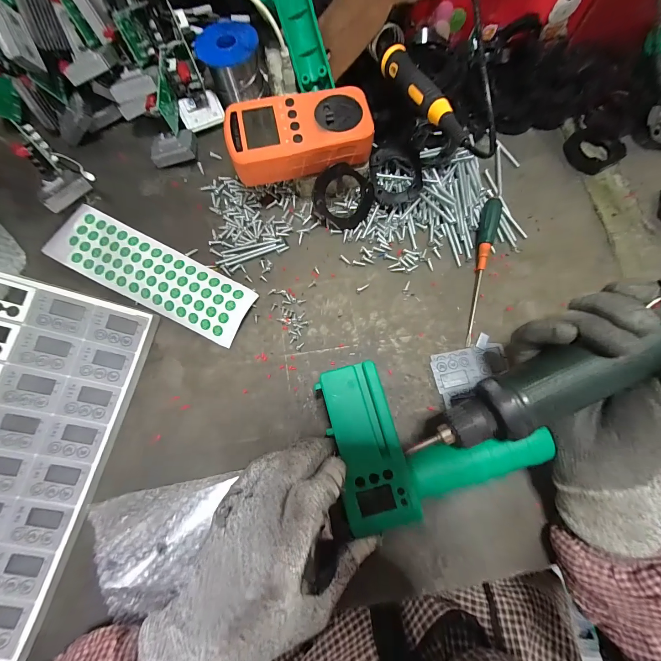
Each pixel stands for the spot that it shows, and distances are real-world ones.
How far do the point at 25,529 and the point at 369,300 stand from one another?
1.085ft

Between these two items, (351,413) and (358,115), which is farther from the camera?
(358,115)

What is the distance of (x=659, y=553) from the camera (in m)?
0.196

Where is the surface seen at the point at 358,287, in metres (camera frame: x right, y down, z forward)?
(0.027, -0.041, 0.304)

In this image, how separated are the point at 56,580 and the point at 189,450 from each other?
0.417ft

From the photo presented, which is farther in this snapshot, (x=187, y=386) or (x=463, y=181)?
(x=463, y=181)

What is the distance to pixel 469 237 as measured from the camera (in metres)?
0.315

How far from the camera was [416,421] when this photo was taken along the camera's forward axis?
0.271 m

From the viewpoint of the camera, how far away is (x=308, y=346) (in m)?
0.288

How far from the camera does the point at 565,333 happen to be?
0.637ft

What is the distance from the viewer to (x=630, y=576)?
0.204 metres

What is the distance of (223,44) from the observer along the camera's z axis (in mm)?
310

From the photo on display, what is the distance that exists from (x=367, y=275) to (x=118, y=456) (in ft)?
0.893

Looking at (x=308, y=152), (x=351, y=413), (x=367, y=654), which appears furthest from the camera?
(x=367, y=654)

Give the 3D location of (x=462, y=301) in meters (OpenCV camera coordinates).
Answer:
(0.126, -0.027, 0.298)

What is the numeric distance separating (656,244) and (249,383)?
1.381ft

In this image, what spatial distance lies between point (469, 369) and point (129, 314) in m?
0.307

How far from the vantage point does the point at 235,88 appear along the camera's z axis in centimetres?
33.9

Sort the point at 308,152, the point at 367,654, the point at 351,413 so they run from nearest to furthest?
the point at 351,413
the point at 308,152
the point at 367,654

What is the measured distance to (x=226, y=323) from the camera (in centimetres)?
28.7

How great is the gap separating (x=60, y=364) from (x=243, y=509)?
7.88 inches

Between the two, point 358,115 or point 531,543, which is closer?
point 531,543

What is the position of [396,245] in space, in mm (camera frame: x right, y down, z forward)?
(66, -85, 316)
